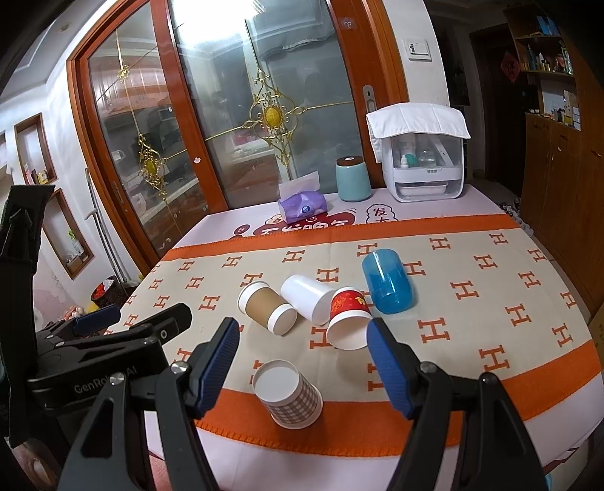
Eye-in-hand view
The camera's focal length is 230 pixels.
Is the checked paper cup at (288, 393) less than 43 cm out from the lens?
yes
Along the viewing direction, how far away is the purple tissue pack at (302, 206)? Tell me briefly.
Roughly 67.7 cm.
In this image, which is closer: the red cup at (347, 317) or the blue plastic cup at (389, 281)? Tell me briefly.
That would be the red cup.
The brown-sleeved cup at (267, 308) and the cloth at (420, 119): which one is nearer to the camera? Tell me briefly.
The brown-sleeved cup sits closer.
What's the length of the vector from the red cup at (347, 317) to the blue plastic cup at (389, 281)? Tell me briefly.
Roughly 9.9 cm in a straight line.
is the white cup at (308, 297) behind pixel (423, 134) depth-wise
no
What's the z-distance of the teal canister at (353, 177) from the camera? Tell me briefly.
The teal canister at (353, 177) sits about 67.2 cm away.
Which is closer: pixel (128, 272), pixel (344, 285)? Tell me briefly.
pixel (344, 285)
